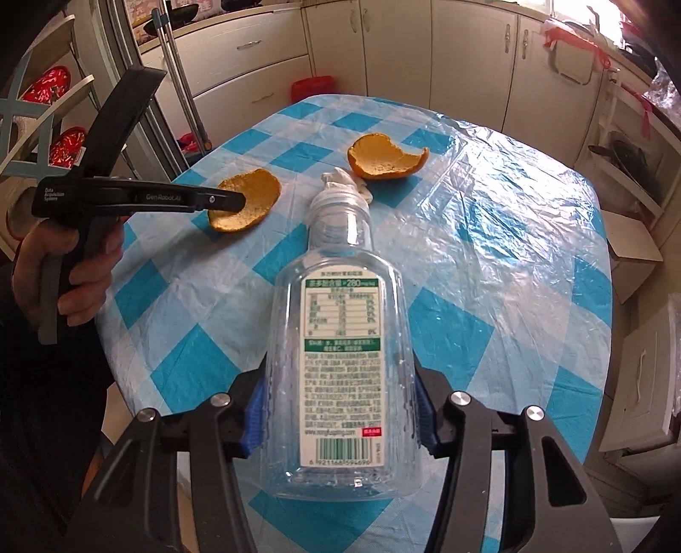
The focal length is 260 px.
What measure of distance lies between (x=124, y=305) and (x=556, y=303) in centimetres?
36.3

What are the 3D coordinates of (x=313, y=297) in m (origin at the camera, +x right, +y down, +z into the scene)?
(-0.011, 0.005, 0.101)

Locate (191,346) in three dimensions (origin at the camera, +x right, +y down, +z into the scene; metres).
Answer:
(-0.103, 0.043, 0.157)

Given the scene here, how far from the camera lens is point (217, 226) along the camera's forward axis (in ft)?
0.667

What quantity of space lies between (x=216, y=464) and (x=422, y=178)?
0.261 meters

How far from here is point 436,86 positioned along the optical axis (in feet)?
2.920

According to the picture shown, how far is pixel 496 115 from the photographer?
0.808 metres

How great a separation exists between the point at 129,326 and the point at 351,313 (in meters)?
0.201

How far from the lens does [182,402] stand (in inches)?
5.29

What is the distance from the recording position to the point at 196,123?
24.88 inches

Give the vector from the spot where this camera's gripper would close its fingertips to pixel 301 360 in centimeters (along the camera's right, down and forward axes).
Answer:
(-1.5, -1.0, -4.0)

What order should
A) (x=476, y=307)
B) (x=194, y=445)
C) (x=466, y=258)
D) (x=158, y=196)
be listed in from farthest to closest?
(x=466, y=258) → (x=476, y=307) → (x=158, y=196) → (x=194, y=445)

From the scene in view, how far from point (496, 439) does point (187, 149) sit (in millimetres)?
1140

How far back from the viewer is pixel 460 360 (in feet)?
0.449

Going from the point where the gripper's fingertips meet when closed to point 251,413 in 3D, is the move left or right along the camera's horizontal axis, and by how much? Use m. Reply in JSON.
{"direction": "left", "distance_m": 0.030}

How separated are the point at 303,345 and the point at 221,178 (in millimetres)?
270

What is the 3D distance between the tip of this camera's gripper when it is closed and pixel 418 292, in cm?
6.9

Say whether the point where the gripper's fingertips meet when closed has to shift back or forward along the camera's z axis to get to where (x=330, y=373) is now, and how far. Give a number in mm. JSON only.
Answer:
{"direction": "back", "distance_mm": 43}

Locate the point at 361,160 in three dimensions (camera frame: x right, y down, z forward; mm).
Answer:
(20, -115, 221)

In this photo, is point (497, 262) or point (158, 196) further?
point (497, 262)

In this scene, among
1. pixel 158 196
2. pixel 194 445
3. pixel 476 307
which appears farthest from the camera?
pixel 476 307

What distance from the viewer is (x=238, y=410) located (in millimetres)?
74

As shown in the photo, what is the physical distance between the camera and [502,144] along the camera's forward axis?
10.36 inches

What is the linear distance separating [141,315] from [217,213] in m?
0.113

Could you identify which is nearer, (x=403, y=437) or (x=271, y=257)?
(x=403, y=437)

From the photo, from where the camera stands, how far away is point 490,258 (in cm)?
17.3
